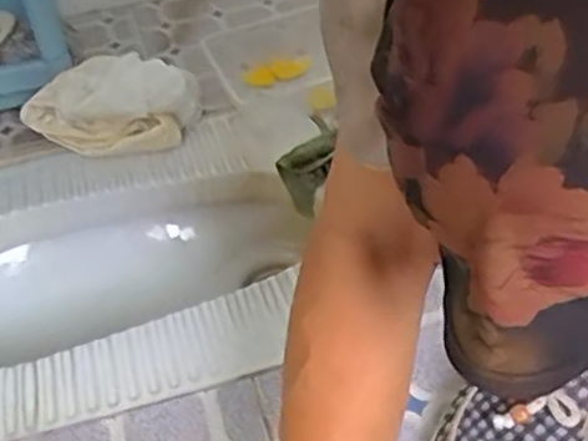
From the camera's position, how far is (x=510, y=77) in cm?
17.4

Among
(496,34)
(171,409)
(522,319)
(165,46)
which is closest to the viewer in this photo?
(496,34)

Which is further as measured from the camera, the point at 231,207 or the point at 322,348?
the point at 231,207

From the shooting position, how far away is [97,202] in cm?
77.3

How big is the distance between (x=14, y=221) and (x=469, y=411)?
1.685ft

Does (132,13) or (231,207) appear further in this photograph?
(132,13)

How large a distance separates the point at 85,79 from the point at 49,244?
0.187 metres

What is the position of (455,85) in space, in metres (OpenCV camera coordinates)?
(0.041, -0.034, 0.185)

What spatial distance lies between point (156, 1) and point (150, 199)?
0.438m

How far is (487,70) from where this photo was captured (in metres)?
0.178

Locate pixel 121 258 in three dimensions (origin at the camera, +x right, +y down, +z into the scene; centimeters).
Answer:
(-20.3, 4.5, 82.3)

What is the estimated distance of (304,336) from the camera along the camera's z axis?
0.388m

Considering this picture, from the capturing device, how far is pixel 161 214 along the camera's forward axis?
0.797 meters

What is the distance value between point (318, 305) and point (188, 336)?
0.248 metres

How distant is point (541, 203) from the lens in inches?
7.20

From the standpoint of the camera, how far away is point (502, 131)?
0.590 ft

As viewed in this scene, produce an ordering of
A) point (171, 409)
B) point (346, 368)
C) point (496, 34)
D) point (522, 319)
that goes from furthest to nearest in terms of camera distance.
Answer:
point (171, 409), point (346, 368), point (522, 319), point (496, 34)

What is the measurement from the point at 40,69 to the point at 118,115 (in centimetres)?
12.6

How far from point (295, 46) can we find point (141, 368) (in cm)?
55.1

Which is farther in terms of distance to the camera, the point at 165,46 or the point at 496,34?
the point at 165,46

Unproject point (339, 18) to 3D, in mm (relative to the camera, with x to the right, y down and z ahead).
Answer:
(19, -85, 303)

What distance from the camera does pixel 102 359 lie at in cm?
59.2

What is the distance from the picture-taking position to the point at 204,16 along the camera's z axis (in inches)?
40.98
